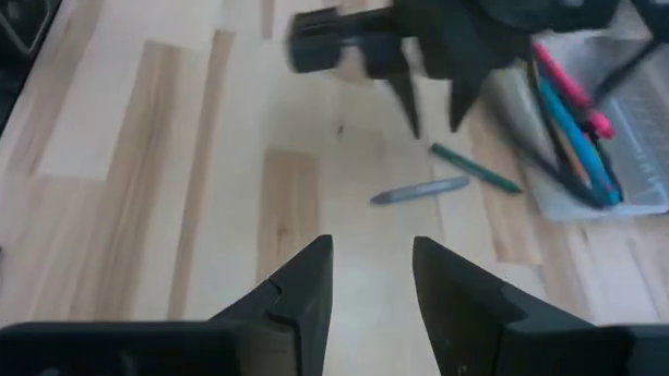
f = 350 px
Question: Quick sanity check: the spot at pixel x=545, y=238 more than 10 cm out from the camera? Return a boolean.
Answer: true

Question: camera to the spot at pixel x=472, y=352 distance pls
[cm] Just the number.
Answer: 6.8

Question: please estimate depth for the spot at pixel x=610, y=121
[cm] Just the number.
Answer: 35.6

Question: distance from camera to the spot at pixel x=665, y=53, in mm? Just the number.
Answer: 433

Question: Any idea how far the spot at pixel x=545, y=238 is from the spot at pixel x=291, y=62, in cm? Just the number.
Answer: 24.4

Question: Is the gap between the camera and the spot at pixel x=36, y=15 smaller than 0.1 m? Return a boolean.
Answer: false

